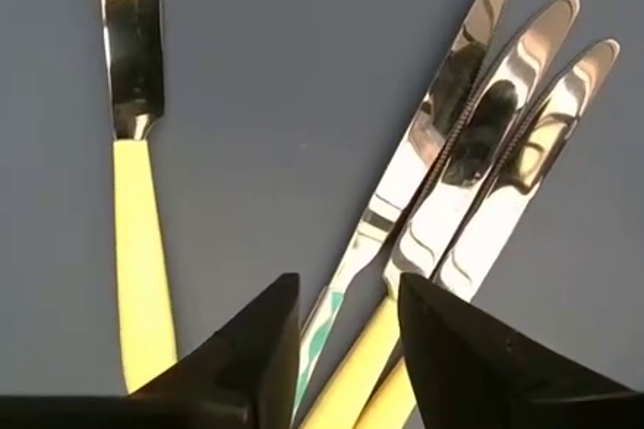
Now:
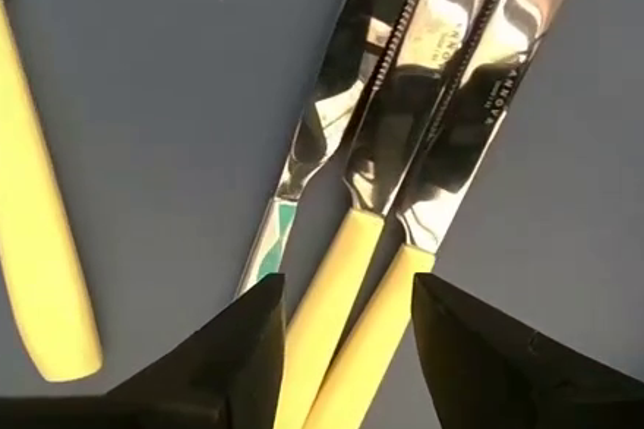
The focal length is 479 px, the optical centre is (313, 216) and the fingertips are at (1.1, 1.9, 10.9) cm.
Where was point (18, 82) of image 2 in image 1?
[151, 198]
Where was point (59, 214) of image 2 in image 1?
[166, 293]
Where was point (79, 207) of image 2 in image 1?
[184, 298]
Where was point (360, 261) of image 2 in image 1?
[388, 341]
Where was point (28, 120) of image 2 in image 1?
[153, 225]
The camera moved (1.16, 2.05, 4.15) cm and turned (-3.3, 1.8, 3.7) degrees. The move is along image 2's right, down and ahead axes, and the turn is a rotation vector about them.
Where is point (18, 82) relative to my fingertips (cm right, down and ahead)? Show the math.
Match in image 1: (151, 198)
Lens distortion: small
With the camera's turn undone = (151, 198) rotated by (3.3, -1.8, -3.7) degrees = (132, 181)
Disparity in x = 132 - 18 = 114 px
Pixels from centre = 132 - 313 = -181 px
Depth = (focal length · move right - pixels from centre · move ahead) / disparity = (479 · 1.16 - (-181) · 4.15) / 114 = (555.64 - (-751.15)) / 114 = 1306.79 / 114 = 11.5 cm
Right of the camera = (x - centre x) · depth / focal length = (18 - 313) · 11.5 / 479 = -7.1 cm
Down from the camera = (y - centre y) · depth / focal length = (82 - 216) · 11.5 / 479 = -3.2 cm
From the fingertips = (right, down, depth) - fingertips = (-7.1, -3.2, 11.5) - (1.1, 1.9, 10.9) = (-8.2, -5.1, 0.6) cm
Is that point where the fingertips would close? no
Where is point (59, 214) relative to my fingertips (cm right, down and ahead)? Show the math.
Match in image 1: (166, 293)
Lens distortion: small
With the camera's turn undone = (166, 293) rotated by (3.3, -1.8, -3.7) degrees = (155, 275)
Disparity in x = 155 - 59 = 96 px
Pixels from centre = 155 - 313 = -158 px
Depth = (focal length · move right - pixels from centre · move ahead) / disparity = (479 · 1.16 - (-158) · 4.15) / 96 = (555.64 - (-655.7)) / 96 = 1211.34 / 96 = 12.6 cm
Right of the camera = (x - centre x) · depth / focal length = (59 - 313) · 12.6 / 479 = -6.7 cm
Down from the camera = (y - centre y) · depth / focal length = (214 - 216) · 12.6 / 479 = -0.1 cm
From the fingertips = (right, down, depth) - fingertips = (-6.7, -0.1, 12.6) - (1.1, 1.9, 10.9) = (-7.8, -2.0, 1.7) cm
Is that point where the fingertips would close? no
